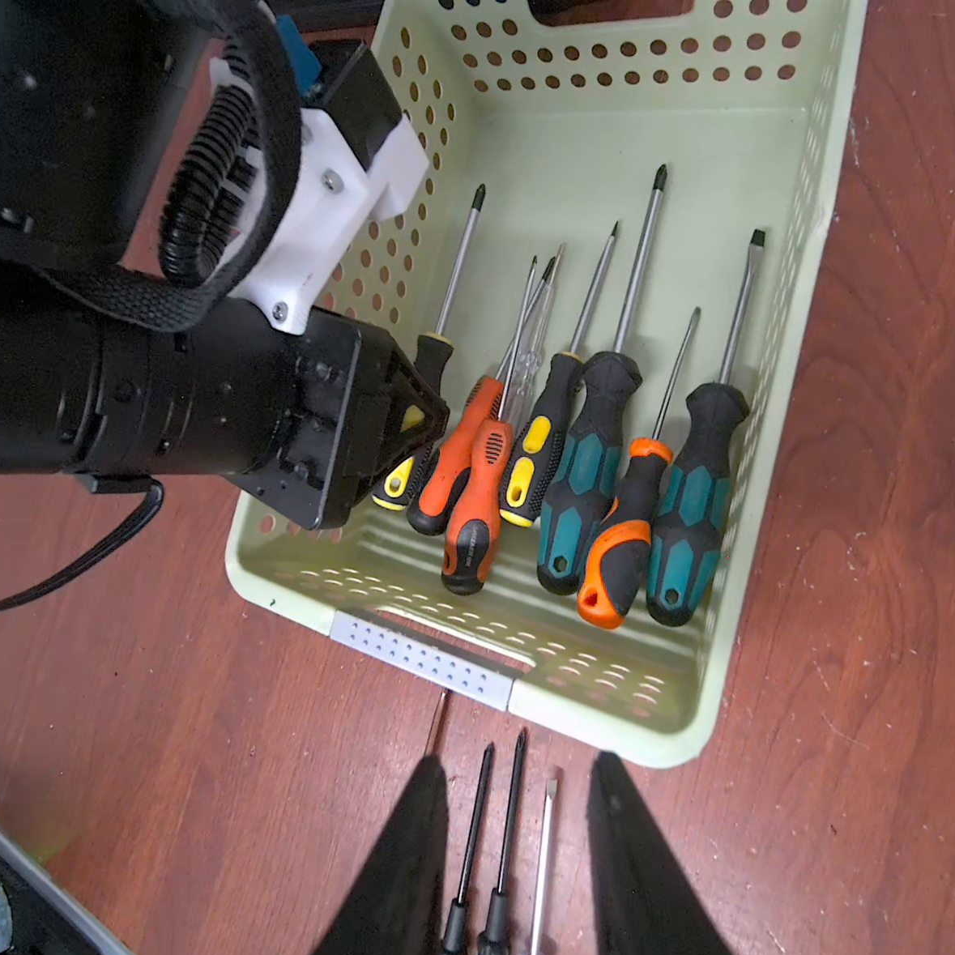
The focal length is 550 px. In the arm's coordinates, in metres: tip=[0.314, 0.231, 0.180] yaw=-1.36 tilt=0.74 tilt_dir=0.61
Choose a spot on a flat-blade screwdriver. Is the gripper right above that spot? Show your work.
Flat-blade screwdriver: pixel (691, 514)
Where the gripper would land: (628, 699)
Offset right in the image ≈ 0.022 m
Offset up in the image ≈ 0.066 m
Image right, in the arm's axes = (cos(yaw), sin(yaw)) = (cos(-1.36), sin(-1.36)) = (0.209, -0.978)
Image up, in the arm's axes = (-sin(yaw), cos(yaw)) = (0.978, 0.209)
Move = offset right × image right + offset up × image up = 0.022 × (0.209, -0.978) + 0.066 × (0.978, 0.209) = (0.069, -0.008) m
New position = tip + move = (0.314, 0.231) + (0.069, -0.008) = (0.383, 0.223) m
Length of the move = √(0.069² + (-0.008)²) = 0.069 m
Lined up (within 0.02 m)? 0.069 ≥ 0.02, so no
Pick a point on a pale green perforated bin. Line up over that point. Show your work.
Pale green perforated bin: pixel (551, 112)
Where the gripper would land: (628, 699)
Offset right in the image ≈ -0.047 m
Offset up in the image ≈ 0.292 m
Image right, in the arm's axes = (cos(yaw), sin(yaw)) = (cos(-1.36), sin(-1.36)) = (0.209, -0.978)
Image up, in the arm's axes = (-sin(yaw), cos(yaw)) = (0.978, 0.209)
Move = offset right × image right + offset up × image up = -0.047 × (0.209, -0.978) + 0.292 × (0.978, 0.209) = (0.276, 0.107) m
New position = tip + move = (0.314, 0.231) + (0.276, 0.107) = (0.590, 0.338) m
Length of the move = √(0.276² + 0.107²) = 0.296 m
Lined up to begin with (within 0.02 m)? 0.296 ≥ 0.02, so no
